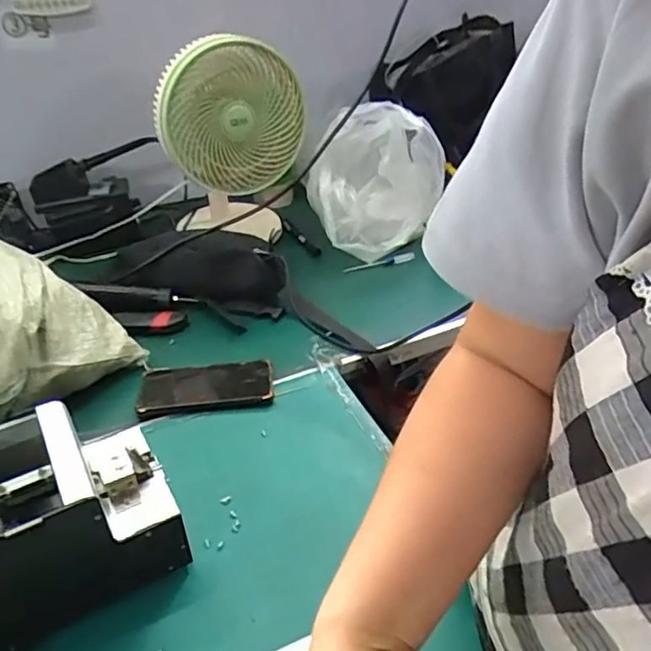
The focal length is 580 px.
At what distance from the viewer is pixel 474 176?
295 mm

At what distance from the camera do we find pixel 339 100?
6.893 feet

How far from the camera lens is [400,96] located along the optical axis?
1123 mm

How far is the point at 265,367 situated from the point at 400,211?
42.0cm

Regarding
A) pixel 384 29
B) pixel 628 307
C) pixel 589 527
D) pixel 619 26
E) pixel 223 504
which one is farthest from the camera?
pixel 384 29

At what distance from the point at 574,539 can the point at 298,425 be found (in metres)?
0.434

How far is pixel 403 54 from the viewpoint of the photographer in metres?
1.114

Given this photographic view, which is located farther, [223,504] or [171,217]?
[171,217]

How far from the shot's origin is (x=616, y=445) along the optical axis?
0.249 m

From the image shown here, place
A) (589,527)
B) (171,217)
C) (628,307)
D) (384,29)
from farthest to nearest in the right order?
1. (384,29)
2. (171,217)
3. (589,527)
4. (628,307)

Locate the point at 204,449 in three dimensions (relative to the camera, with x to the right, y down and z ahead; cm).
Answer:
(-13.8, 14.1, 66.2)

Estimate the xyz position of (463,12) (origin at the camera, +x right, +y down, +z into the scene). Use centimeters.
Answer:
(27.4, -62.2, 115.6)

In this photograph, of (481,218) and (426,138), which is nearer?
(481,218)

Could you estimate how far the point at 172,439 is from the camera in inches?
26.41

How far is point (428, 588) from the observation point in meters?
0.301

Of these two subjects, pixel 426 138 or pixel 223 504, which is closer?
pixel 223 504

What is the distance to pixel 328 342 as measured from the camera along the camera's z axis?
2.714 ft

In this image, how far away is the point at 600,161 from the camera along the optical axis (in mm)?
227

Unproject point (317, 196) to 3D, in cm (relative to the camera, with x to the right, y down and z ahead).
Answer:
(-1.4, -22.9, 103.5)

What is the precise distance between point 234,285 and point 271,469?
0.339 metres

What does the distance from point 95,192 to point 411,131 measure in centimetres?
55.2

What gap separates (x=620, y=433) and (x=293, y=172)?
2.793ft

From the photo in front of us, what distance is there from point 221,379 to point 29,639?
353 mm
